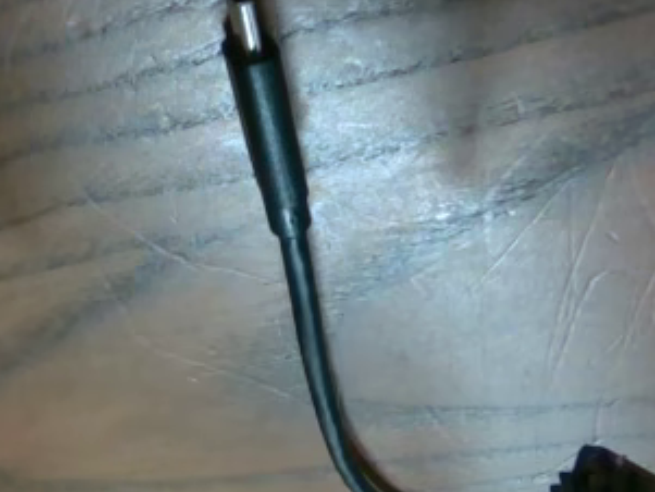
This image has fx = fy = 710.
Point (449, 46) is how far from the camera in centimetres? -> Depth: 10.0 centimeters.
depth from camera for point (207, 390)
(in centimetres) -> I'd estimate 14.3 centimeters.
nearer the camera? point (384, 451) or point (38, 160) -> Point (38, 160), it seems.
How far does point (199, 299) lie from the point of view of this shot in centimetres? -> That's 12.7 centimeters.
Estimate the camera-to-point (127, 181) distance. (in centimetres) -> Looks like 11.0 centimeters.
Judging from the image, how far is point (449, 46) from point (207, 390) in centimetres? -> Roughly 8.2 centimeters.
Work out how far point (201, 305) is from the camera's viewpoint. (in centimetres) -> About 12.8 centimeters from the camera.
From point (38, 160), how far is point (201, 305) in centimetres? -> Roughly 3.9 centimeters in a straight line.
